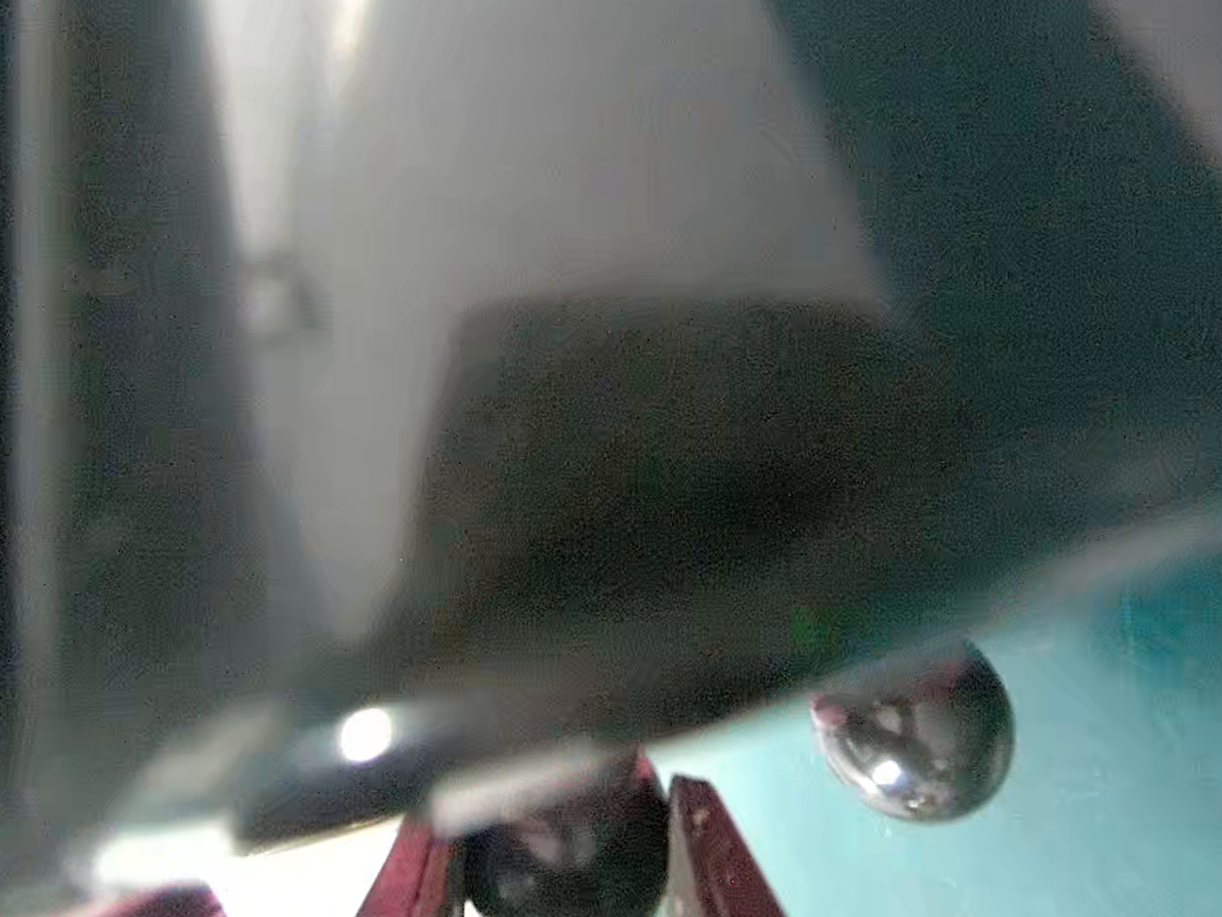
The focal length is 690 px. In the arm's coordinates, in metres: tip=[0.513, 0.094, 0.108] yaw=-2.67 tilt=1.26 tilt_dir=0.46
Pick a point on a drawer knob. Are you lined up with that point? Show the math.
Drawer knob: pixel (567, 886)
Where the gripper would land if lowered vertically: (840, 743)
Error right in the picture ≈ 0.009 m, after correcting for the viewing angle (in raw pixels, the point is left of the landing spot)
Error up in the picture ≈ 0.003 m
Picture right, in the arm's axes = (cos(yaw), sin(yaw)) = (cos(-2.67), sin(-2.67)) = (-0.891, -0.454)
Picture up, in the arm's axes = (-sin(yaw), cos(yaw)) = (0.454, -0.891)
Move = error right × picture right + error up × picture up = 0.009 × (-0.891, -0.454) + 0.003 × (0.454, -0.891) = (-0.007, -0.007) m
New position = tip + move = (0.513, 0.094) + (-0.007, -0.007) = (0.506, 0.087) m
Distance to move = √((-0.007)² + (-0.007)²) = 0.010 m
Lined up (within 0.02 m)? 0.010 < 0.02, so yes
